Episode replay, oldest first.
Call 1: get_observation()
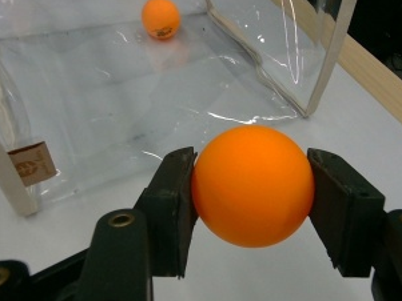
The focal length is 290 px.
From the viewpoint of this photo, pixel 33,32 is 31.0 cm away.
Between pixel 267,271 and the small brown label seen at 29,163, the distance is 15.8 cm.
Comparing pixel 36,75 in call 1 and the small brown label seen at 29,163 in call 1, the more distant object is pixel 36,75 in call 1.
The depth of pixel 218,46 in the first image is 32.9 cm.
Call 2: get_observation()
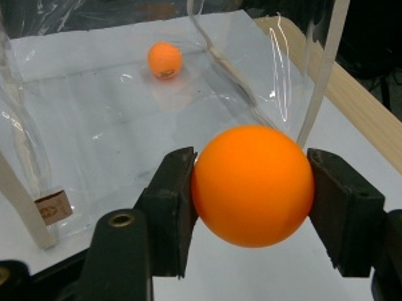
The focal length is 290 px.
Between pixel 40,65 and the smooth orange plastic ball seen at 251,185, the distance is 36.1 cm.
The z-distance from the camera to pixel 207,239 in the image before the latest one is 19.9 cm.
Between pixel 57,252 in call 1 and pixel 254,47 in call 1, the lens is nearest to pixel 57,252 in call 1.
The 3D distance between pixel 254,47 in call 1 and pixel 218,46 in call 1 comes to 4.1 cm.
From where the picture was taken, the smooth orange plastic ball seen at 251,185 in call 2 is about 7.0 cm away.
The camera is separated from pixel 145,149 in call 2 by 29.2 cm.
